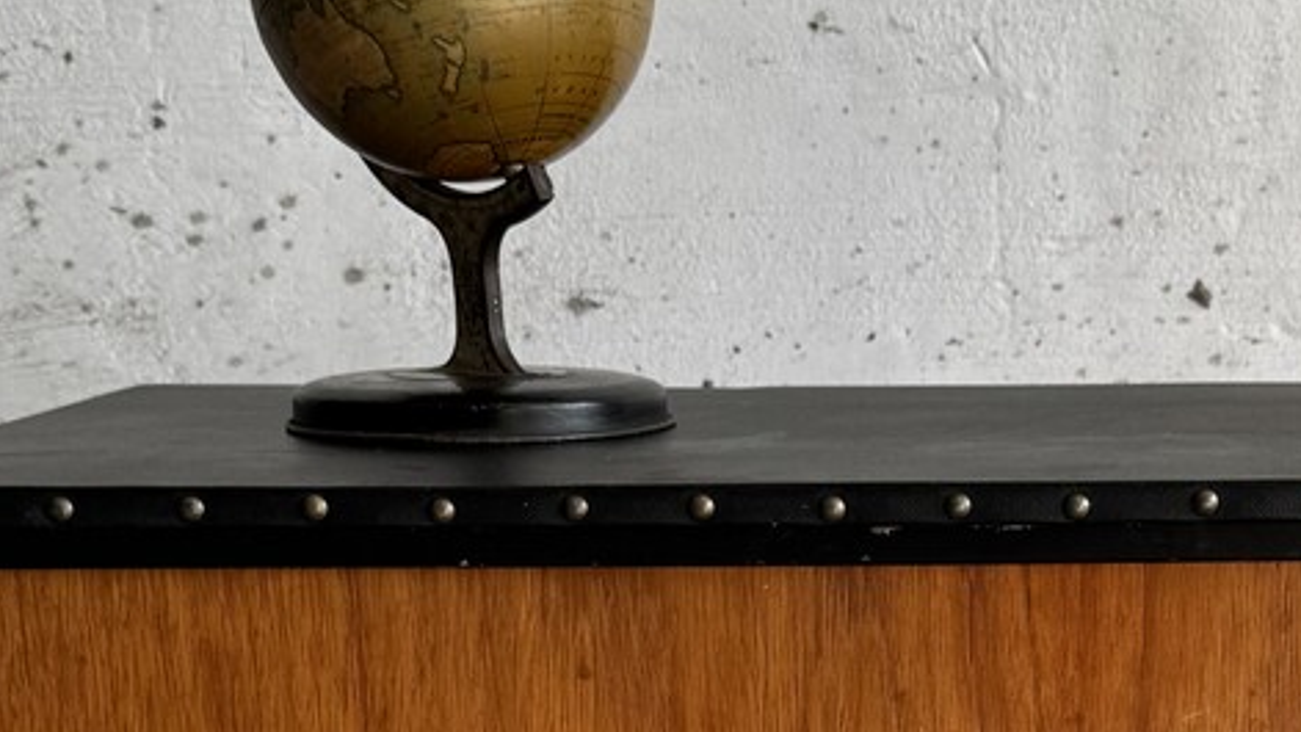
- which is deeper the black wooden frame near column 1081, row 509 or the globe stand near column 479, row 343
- The globe stand is the more distant one.
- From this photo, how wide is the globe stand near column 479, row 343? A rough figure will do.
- 11 cm or so.
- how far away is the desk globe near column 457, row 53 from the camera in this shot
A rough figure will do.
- Depth: 109 cm.
